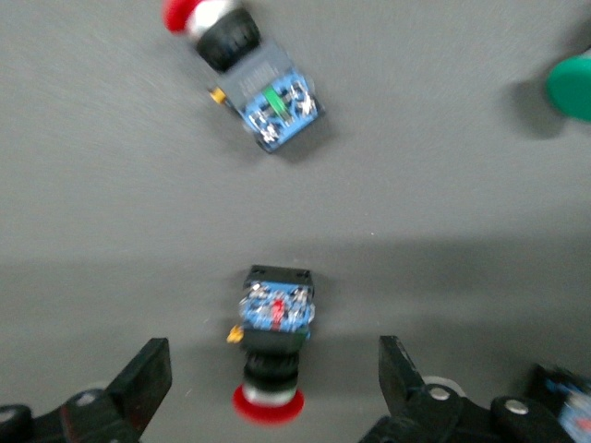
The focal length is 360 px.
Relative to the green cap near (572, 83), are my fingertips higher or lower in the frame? Lower.
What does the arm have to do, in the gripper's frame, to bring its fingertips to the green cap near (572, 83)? Right by 14.1 centimeters, up by 12.9 centimeters, forward by 1.7 centimeters.
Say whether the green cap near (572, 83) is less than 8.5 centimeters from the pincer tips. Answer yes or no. No.
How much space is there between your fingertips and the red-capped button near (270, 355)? 2.0 centimeters.
